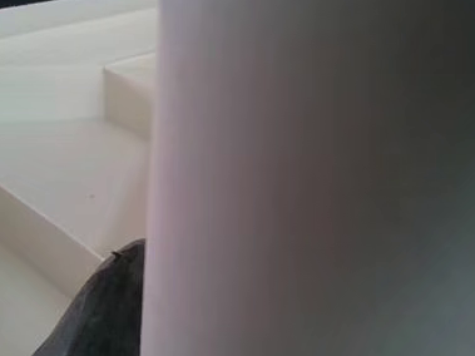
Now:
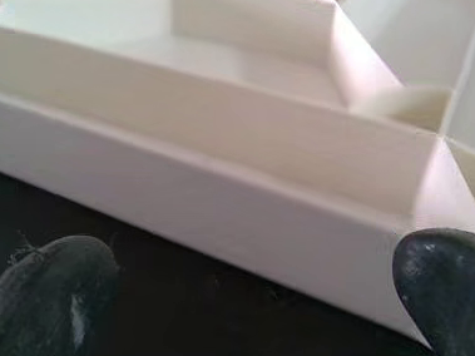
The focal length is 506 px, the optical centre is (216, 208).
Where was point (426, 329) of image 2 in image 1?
on the gripper
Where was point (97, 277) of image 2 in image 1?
on the gripper
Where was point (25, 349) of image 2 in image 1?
on the gripper
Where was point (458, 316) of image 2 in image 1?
on the gripper
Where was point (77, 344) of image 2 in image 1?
on the gripper
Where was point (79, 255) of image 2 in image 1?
on the gripper
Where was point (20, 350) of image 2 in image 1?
on the gripper
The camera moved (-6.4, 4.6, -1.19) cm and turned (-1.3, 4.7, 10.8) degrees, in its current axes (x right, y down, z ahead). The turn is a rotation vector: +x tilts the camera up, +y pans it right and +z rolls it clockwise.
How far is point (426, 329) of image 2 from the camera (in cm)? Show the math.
Same point in image 1: it moves with the camera, so can't triangulate
Depth by eye ≈ 8.9 cm
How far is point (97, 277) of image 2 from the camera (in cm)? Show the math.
Same point in image 1: it moves with the camera, so can't triangulate
Depth by eye ≈ 8.8 cm
